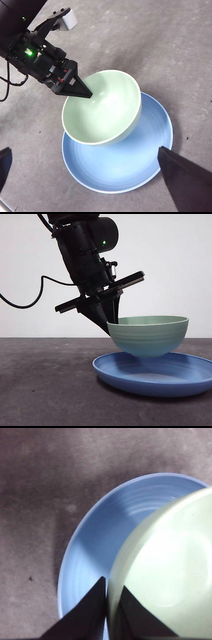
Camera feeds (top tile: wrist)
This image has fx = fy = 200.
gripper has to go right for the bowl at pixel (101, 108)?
yes
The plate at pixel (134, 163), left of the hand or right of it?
right
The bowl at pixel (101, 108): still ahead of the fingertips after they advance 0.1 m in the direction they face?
yes
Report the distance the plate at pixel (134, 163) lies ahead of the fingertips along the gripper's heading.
0.168 m
